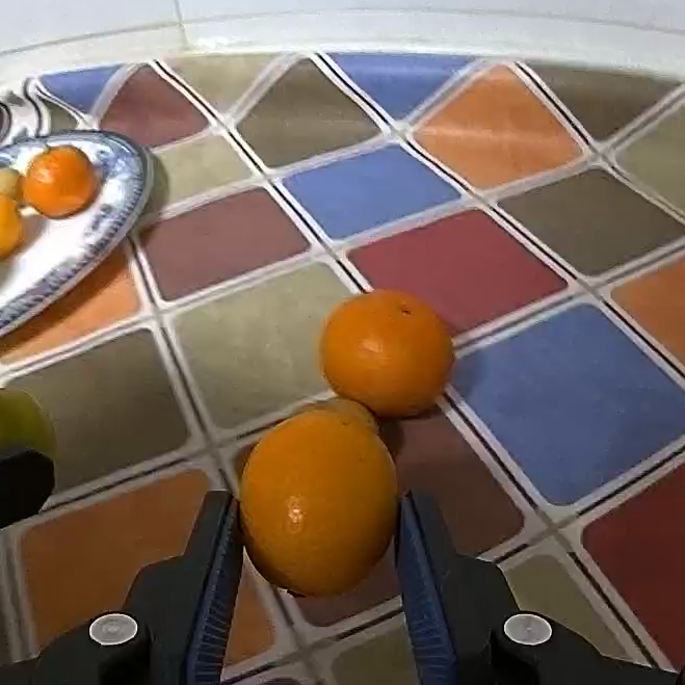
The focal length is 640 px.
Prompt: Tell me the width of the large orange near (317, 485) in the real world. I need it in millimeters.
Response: 28 mm

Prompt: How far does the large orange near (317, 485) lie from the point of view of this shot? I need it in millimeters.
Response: 108 mm

